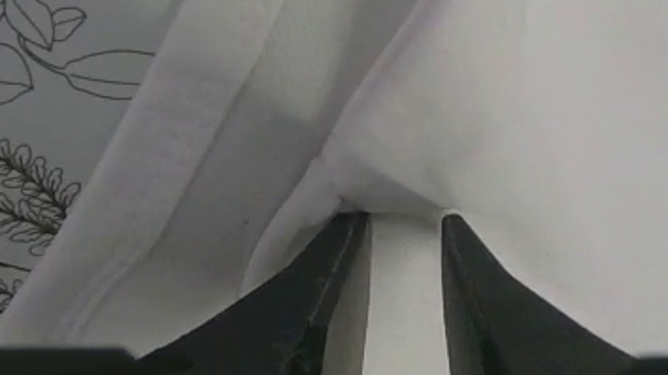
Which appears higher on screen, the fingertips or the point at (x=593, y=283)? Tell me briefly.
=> In the frame, the fingertips appear higher than the point at (x=593, y=283).
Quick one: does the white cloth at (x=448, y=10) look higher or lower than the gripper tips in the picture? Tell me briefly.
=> In the picture, the white cloth at (x=448, y=10) appears higher than the gripper tips.
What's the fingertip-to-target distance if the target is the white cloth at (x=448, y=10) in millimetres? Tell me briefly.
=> About 44mm from the white cloth at (x=448, y=10).
